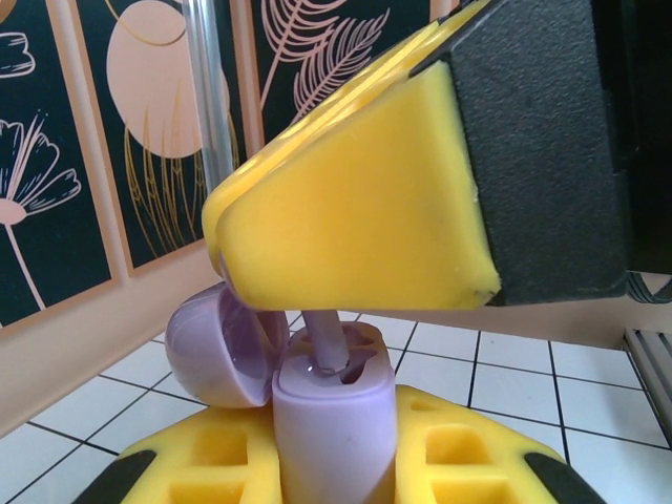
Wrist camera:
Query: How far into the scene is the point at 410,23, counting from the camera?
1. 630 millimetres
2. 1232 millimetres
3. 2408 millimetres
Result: 1
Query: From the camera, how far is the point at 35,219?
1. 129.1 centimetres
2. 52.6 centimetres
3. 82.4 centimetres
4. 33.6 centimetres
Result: 2
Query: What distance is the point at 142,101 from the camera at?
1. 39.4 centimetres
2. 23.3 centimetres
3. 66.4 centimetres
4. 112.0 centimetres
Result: 3
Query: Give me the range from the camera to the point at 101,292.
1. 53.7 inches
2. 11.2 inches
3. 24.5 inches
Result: 3
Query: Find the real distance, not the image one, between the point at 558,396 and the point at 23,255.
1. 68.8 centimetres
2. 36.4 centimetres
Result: 1
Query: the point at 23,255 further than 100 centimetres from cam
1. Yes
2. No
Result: 2
